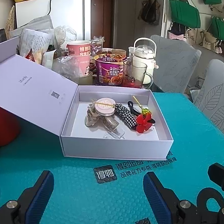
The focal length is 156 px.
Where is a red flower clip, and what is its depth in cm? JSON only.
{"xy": [143, 124], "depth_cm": 36.1}
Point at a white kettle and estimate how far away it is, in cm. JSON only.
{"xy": [144, 57], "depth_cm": 53.8}
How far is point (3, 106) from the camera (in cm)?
24.3
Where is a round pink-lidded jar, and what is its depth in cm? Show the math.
Location: (104, 109)
Edges: (94, 104), (114, 108)
Size in pixels = sqrt((114 - 94)^2 + (108 - 104)^2) = 20 px
True size: about 4.9 cm
Depth = focal length * true size / size in pixels = 156 * 4.9 / 20 = 38.2 cm
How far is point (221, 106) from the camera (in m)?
0.455
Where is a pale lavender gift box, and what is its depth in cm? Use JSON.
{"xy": [117, 146], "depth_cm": 28.8}
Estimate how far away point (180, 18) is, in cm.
122.1
